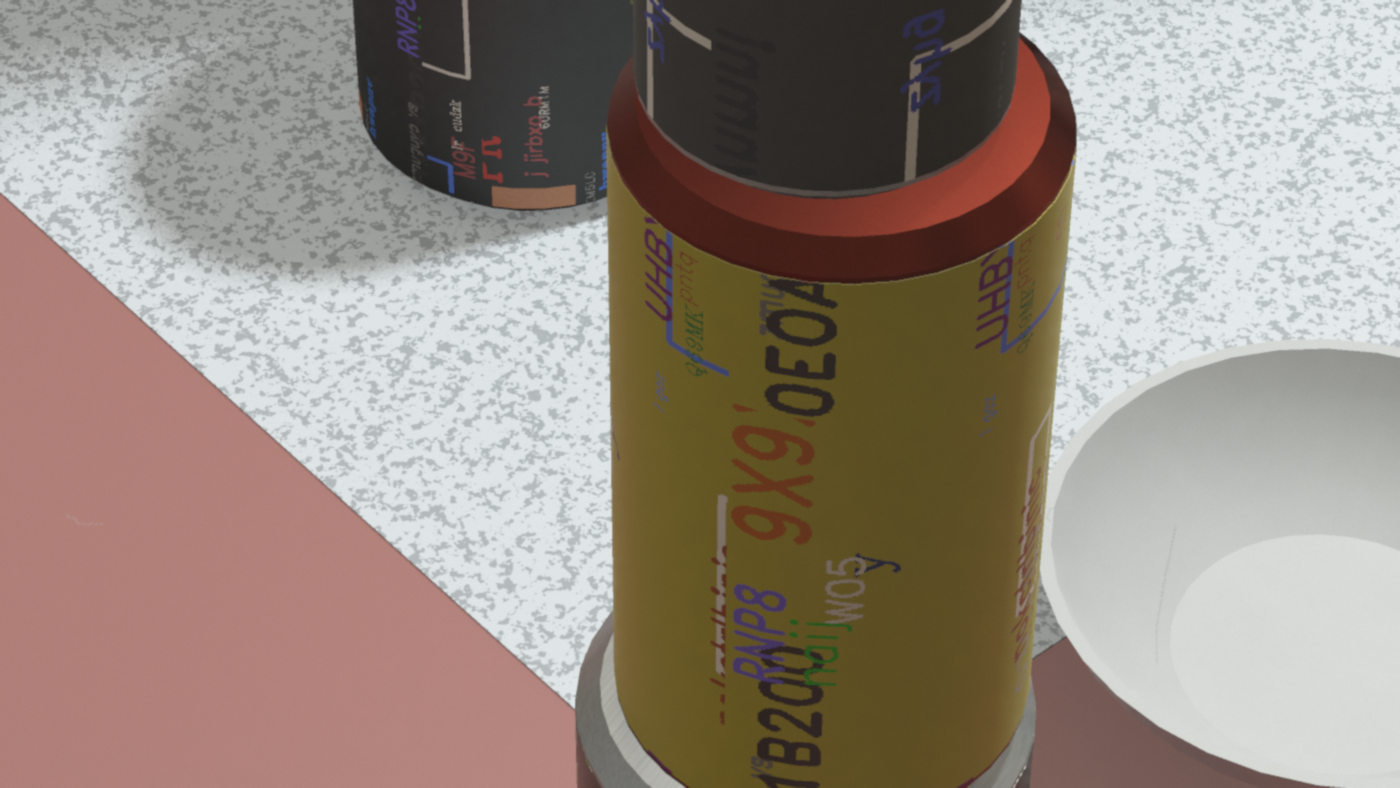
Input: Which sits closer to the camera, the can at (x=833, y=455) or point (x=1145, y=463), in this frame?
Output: The can at (x=833, y=455).
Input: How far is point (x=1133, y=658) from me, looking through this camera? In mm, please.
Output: ~853 mm.
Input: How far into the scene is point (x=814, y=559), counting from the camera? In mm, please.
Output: ~600 mm.
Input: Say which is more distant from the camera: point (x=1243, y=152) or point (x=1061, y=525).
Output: Point (x=1243, y=152).
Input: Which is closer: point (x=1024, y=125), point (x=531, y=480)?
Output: Point (x=1024, y=125).
